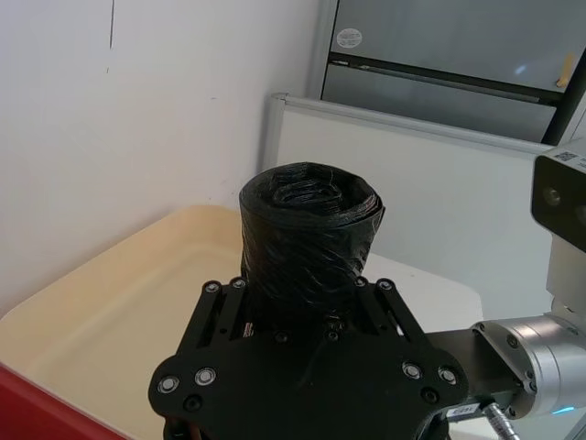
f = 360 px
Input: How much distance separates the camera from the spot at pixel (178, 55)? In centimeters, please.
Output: approximately 49.4cm
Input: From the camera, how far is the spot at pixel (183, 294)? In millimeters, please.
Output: approximately 509mm
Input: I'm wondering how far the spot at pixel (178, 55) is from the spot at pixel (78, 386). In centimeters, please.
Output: approximately 42.3cm
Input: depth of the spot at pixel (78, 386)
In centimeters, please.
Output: approximately 36.5cm
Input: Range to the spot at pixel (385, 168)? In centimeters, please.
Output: approximately 79.9cm
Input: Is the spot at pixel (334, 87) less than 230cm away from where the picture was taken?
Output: yes
